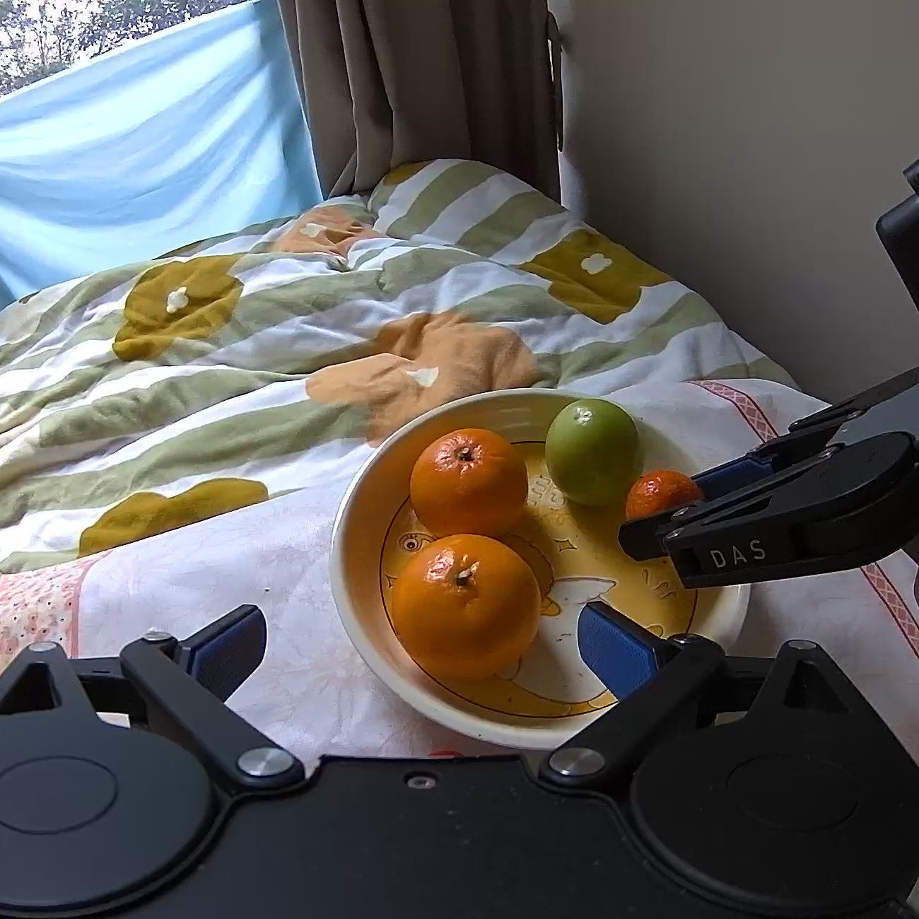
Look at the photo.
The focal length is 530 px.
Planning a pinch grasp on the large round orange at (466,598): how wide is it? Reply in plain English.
Best guess: 2.4 inches.
